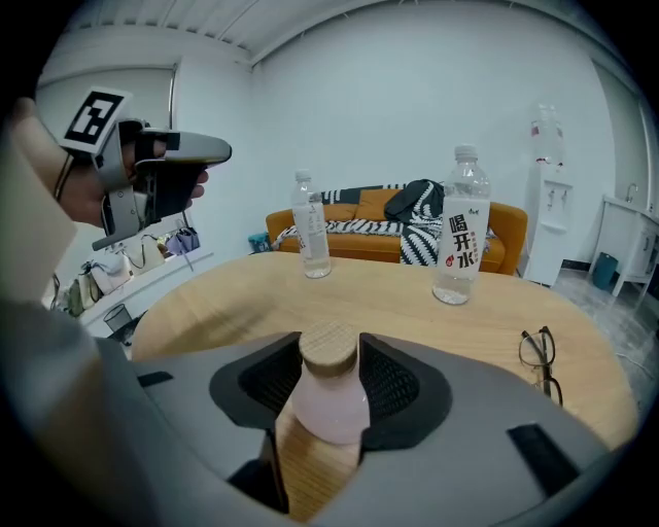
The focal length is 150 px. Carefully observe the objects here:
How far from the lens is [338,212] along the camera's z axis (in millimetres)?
1251

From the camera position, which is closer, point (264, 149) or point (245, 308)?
point (245, 308)

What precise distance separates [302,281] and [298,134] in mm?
1845

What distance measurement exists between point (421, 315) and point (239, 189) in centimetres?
204.2

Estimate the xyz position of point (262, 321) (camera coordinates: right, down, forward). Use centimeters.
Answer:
(-11.5, 10.5, 24.6)

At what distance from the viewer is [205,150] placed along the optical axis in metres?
0.110

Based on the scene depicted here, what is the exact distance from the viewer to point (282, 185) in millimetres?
1823

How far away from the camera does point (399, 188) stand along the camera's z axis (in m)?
1.171

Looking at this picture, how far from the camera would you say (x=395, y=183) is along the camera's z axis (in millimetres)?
1219

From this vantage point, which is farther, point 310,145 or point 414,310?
point 310,145

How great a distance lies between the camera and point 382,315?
0.734ft

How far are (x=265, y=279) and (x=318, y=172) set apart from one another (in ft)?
4.994

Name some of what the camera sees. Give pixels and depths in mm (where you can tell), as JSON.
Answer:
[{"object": "oval wooden table", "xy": [412, 308], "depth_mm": 224}, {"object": "wooden cap", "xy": [328, 347]}]

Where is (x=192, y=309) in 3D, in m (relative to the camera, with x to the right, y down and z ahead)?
(-0.330, 0.117, 0.294)

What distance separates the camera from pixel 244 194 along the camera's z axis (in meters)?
1.650

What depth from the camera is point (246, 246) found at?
176.6 cm

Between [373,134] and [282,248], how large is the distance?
4.218ft

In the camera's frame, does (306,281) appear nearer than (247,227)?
Yes
